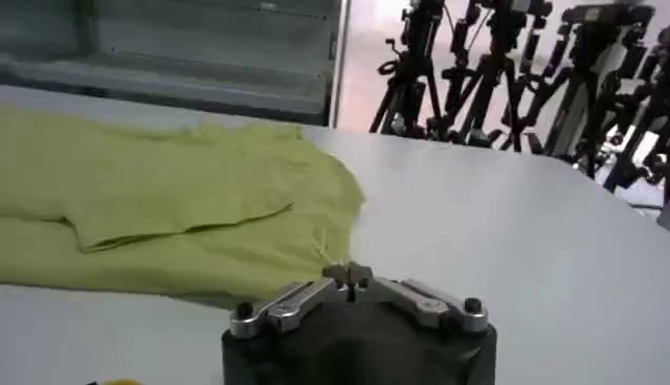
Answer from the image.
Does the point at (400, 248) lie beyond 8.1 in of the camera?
yes
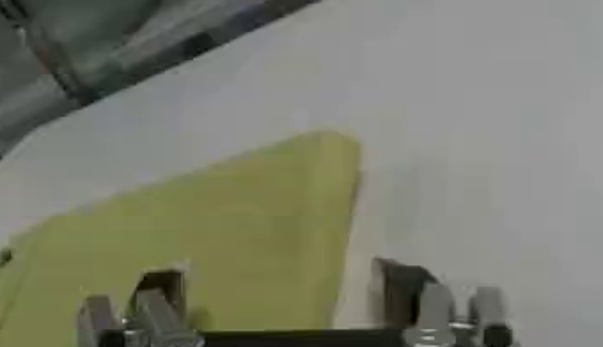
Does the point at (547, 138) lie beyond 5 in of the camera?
yes
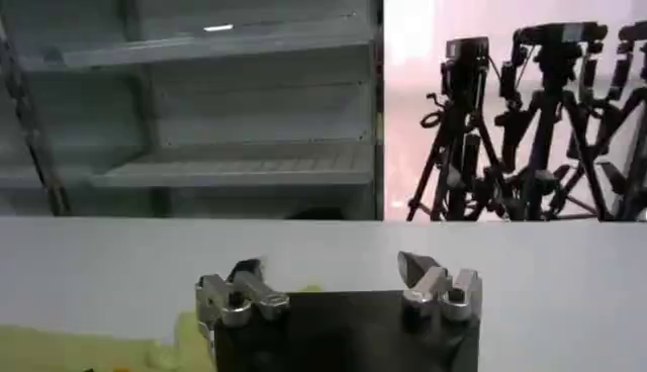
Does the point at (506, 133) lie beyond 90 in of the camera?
no
